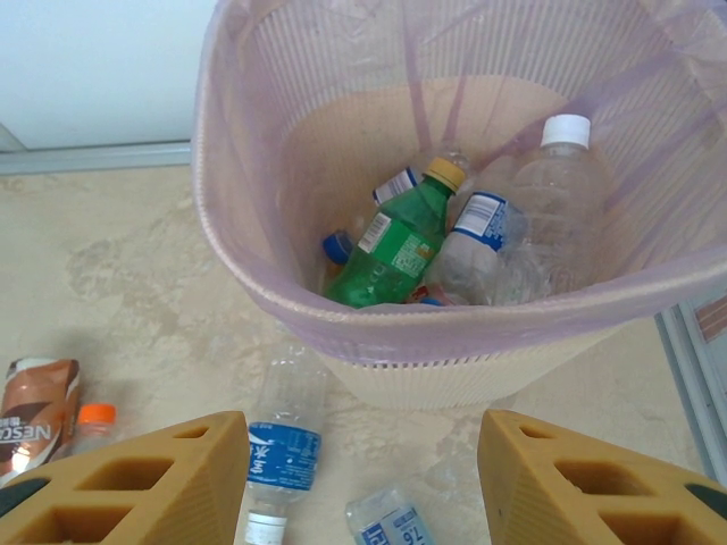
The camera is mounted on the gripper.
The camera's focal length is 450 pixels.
In this photo, which edge of the yellow cap @ column 446, row 173 faces toward the white cap @ column 566, row 131: left or right?
Right

Drawing a vertical line through the yellow cap @ column 446, row 173, how many of the white cap @ column 566, row 131 and the yellow cap @ column 446, row 173 lie strictly to its left in the picture: one or none?
None

